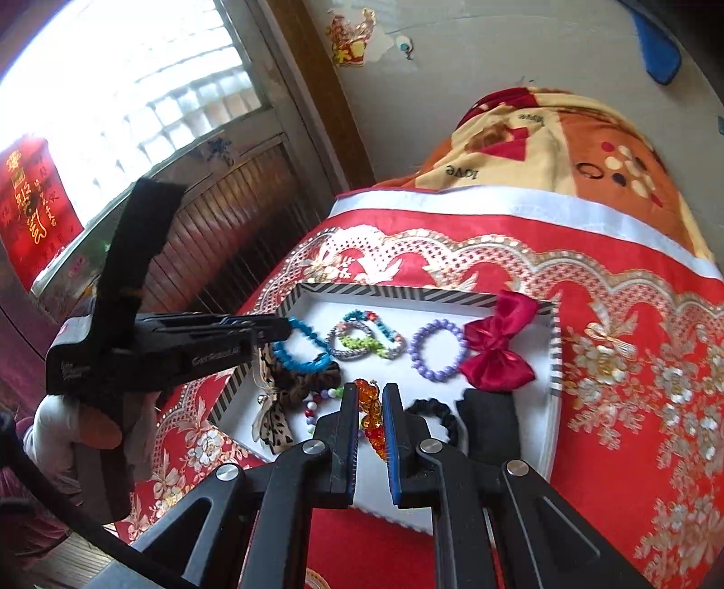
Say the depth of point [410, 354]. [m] Somewhere near 0.291 meters.
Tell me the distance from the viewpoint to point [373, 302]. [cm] Around 34.9 centimeters.
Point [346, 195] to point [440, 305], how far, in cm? Around 33.3 centimeters.
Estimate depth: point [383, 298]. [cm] I'd estimate 33.7 centimeters.
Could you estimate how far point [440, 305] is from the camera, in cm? About 30.4 centimeters.
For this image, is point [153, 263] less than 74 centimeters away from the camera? Yes.
